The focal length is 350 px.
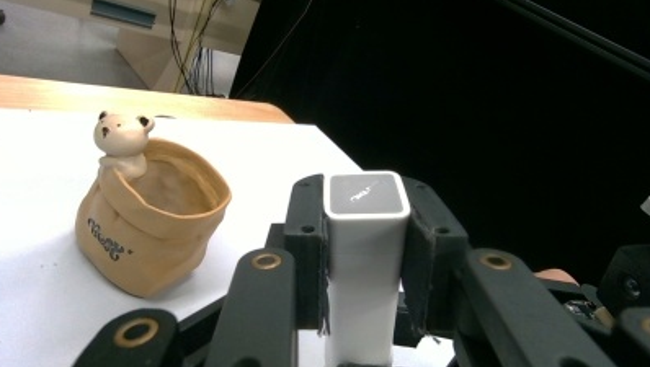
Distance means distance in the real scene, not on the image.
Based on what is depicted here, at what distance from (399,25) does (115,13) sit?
1.01 metres

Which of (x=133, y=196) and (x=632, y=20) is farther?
(x=632, y=20)

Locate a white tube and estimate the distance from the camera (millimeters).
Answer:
(366, 266), 92 millimeters

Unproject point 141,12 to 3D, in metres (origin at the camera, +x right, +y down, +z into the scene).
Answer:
(-0.670, -0.627, 1.276)

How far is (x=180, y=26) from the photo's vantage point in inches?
54.91

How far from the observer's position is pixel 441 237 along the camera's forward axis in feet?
0.24

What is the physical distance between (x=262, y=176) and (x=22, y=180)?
0.22 meters

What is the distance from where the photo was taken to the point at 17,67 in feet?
4.27

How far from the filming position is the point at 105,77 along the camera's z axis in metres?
1.54

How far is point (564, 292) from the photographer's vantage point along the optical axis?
0.15 m

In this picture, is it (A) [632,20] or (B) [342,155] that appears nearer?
(B) [342,155]

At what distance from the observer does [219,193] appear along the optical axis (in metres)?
0.24

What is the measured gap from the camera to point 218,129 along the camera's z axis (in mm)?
447

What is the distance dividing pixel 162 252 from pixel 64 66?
5.528ft

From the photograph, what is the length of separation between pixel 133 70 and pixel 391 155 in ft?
4.34

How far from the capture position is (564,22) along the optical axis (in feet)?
3.07

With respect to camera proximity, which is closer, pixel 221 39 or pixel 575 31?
pixel 575 31

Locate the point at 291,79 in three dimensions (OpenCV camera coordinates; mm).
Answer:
(-143, -449, 1516)
